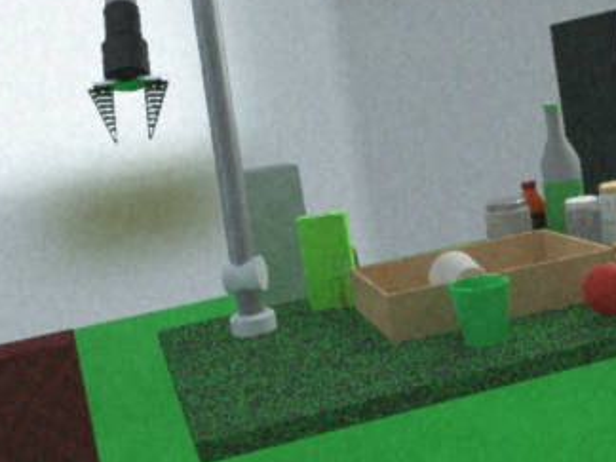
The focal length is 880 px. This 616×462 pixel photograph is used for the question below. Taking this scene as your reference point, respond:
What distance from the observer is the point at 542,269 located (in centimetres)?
139.7

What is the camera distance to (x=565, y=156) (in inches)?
67.37

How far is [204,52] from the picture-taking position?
152.4 centimetres

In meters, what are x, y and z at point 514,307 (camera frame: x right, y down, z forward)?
(0.324, 0.118, 1.397)

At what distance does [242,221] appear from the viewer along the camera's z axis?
1.540 meters

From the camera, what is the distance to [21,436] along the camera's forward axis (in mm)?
2545

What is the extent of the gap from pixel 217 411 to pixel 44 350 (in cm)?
147.9

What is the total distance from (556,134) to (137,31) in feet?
2.887

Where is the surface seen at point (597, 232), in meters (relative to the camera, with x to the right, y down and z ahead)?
(0.529, 0.003, 1.618)

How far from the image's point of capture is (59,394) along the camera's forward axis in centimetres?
255.8

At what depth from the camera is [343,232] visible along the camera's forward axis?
1.625 m

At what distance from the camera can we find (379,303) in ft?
4.647

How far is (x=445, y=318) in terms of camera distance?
1.380 metres

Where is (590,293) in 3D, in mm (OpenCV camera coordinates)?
(413, 91, 1303)
